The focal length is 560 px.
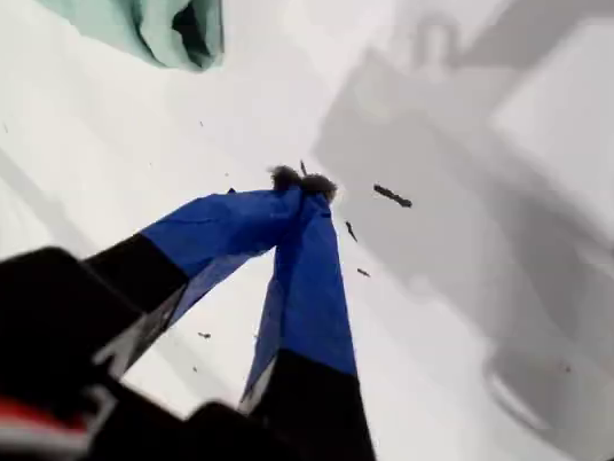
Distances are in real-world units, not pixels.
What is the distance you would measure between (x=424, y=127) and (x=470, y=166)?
0.02 metres

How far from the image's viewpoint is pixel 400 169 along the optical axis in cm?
19.0

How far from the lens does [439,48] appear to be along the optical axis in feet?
0.55

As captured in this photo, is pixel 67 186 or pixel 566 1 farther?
pixel 67 186

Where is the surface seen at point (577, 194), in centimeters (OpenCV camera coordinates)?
(7.2, -1.0, 15.4)

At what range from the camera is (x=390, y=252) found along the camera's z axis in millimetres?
202

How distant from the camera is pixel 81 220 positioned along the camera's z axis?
1.243 ft

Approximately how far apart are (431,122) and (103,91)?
0.21m

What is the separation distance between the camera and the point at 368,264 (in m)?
0.21

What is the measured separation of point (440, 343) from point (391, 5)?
0.11 metres

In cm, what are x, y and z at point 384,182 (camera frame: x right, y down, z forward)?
(2.7, -1.6, 19.5)

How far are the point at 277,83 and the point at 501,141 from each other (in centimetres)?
9.0

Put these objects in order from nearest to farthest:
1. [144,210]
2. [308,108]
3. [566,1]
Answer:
[566,1] < [308,108] < [144,210]

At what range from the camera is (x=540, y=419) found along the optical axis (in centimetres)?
17.7

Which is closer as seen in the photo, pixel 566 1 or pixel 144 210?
pixel 566 1

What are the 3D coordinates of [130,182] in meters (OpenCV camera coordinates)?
(-0.102, -0.027, 0.319)

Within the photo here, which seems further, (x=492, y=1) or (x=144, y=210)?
(x=144, y=210)

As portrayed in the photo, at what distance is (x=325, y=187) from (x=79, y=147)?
0.675 ft

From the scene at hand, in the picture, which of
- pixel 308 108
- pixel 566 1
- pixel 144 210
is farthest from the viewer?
pixel 144 210

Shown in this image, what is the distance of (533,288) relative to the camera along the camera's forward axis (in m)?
0.17

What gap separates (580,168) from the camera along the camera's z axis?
0.498 ft

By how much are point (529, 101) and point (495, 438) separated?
0.11m

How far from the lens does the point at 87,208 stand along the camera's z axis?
366mm
